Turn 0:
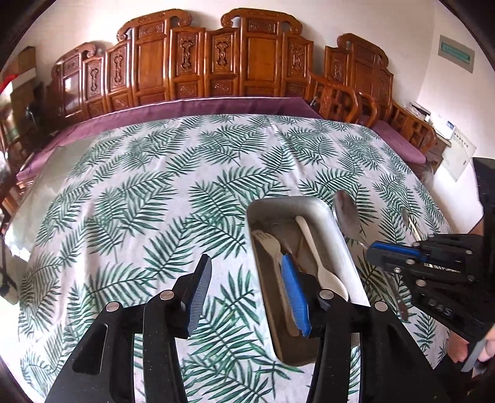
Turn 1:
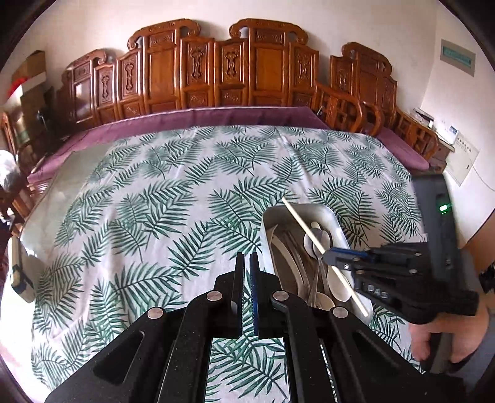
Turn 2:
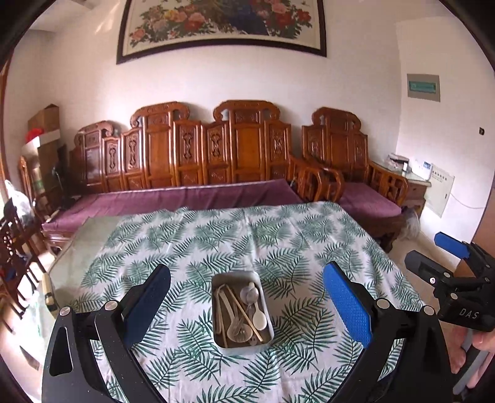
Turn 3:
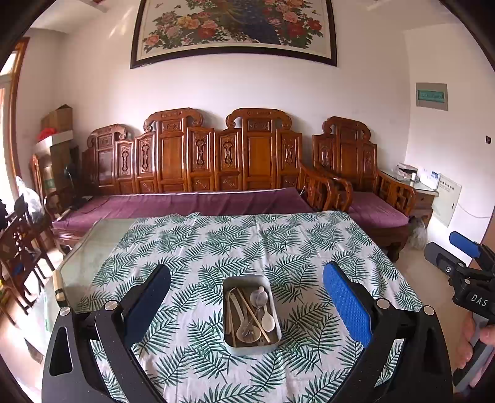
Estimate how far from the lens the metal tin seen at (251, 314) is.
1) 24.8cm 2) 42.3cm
2
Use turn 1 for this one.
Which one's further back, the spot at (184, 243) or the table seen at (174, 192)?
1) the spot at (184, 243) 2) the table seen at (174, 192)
2
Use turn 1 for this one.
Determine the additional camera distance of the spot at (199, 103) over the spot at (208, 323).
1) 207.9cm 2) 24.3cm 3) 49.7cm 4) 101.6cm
4
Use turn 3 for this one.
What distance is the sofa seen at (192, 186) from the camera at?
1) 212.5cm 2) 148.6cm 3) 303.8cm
2
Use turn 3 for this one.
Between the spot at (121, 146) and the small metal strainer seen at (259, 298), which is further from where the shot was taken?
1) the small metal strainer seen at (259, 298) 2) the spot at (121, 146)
2
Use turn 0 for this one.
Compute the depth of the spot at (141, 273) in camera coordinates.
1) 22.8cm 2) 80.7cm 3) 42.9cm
1
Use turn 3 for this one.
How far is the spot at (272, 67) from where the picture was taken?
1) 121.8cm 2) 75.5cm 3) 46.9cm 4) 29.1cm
1
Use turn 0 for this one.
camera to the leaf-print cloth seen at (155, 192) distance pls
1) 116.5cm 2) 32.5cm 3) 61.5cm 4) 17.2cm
2
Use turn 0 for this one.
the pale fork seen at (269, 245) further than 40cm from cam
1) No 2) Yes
1
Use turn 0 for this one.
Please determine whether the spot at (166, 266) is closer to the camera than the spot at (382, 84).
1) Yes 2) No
1
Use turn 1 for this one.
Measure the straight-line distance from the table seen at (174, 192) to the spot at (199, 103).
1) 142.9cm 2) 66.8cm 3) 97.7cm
3
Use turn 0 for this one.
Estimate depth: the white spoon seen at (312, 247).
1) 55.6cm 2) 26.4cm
2
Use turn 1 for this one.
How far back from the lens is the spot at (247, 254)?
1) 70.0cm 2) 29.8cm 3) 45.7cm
2
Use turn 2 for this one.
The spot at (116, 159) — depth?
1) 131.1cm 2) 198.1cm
1
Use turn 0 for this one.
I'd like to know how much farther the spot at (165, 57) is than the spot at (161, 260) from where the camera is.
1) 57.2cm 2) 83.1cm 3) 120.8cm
1
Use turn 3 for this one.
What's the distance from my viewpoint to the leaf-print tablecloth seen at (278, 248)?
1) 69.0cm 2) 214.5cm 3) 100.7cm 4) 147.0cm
1
